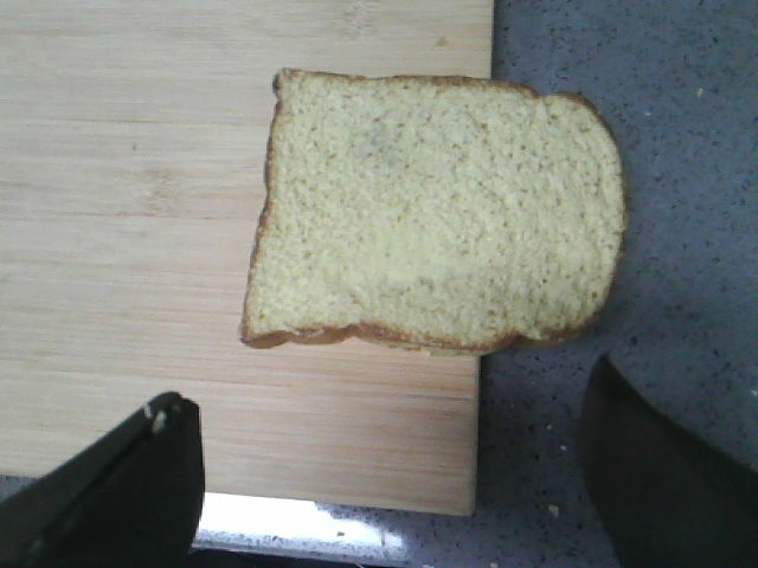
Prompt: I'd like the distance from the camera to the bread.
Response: The range from the camera to the bread is 8.8 inches.

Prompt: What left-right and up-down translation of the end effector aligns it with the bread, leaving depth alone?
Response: For a straight-on approach to the bread, shift the end effector 0.9 inches to the right and 0.5 inches up.

